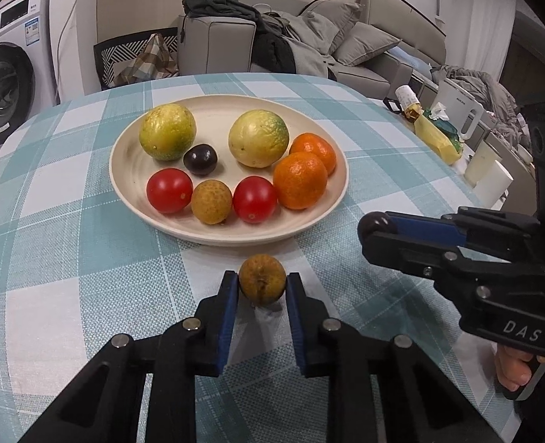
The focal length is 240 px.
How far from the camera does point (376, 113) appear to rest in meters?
0.384

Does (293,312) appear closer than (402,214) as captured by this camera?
Yes

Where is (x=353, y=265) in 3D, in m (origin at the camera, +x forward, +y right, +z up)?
(0.161, 0.058, -0.032)

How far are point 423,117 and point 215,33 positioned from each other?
0.721m

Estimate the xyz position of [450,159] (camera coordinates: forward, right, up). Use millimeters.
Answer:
(501, 492, 164)

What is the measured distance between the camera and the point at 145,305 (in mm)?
116

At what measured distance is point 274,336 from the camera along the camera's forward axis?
4.78 inches

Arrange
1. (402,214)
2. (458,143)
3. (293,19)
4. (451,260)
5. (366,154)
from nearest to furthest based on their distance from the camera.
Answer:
1. (451,260)
2. (402,214)
3. (366,154)
4. (458,143)
5. (293,19)

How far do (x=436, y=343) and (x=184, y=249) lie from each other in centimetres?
19.5

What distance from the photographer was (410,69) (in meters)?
1.135

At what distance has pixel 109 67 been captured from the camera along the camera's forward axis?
3.079 ft

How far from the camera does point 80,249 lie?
0.409 ft

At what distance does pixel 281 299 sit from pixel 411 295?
0.102 metres

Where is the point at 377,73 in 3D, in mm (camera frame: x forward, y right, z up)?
(1237, 709, 965)

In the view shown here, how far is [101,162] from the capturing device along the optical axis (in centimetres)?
17.9

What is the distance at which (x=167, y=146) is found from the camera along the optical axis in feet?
0.526

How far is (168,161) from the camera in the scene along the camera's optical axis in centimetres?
18.6

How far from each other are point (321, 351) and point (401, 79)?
66.04 inches

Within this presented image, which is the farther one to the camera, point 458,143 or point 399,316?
point 458,143

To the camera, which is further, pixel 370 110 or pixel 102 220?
pixel 370 110

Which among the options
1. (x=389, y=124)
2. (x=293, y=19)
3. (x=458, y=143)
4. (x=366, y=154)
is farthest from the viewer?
(x=293, y=19)

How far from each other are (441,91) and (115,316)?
0.951 metres

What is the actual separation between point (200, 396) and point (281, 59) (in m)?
1.024
